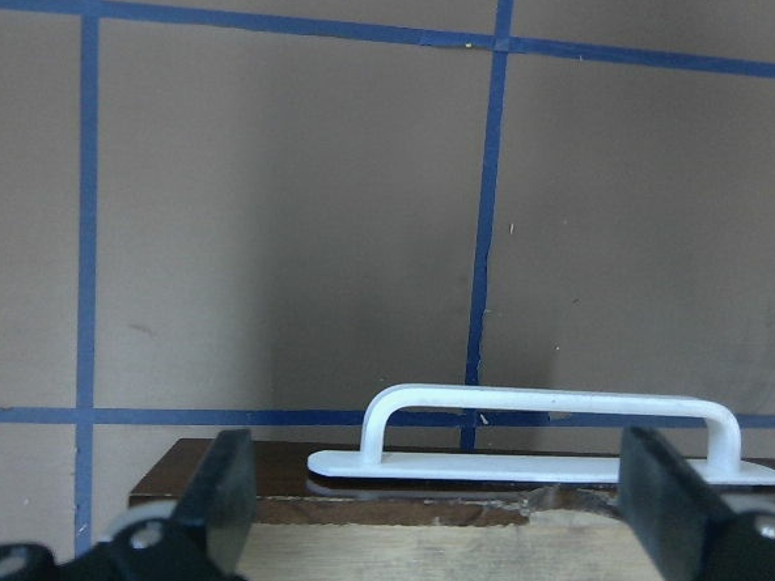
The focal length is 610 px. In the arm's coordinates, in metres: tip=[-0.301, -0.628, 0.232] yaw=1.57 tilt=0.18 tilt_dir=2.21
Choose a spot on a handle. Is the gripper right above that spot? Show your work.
Handle: at (453, 397)
Going straight down, the gripper lands at: (367, 310)
Error right in the picture ≈ 0.023 m
Error up in the picture ≈ -0.016 m
Picture right, in the arm's axes = (cos(yaw), sin(yaw)) = (cos(1.57), sin(1.57)) = (0.001, 1.000)
Picture up, in the arm's axes = (-sin(yaw), cos(yaw)) = (-1.000, 0.001)
Move = error right · picture right + error up · picture up = 0.023 · (0.001, 1.000) + (-0.016) · (-1.000, 0.001) = (0.016, 0.023) m
Target = tip + move = (-0.301, -0.628) + (0.016, 0.023) = (-0.285, -0.605) m
Distance to move = √(0.016² + 0.023²) = 0.028 m
Lined up (within 0.02 m)? 0.028 ≥ 0.02, so no
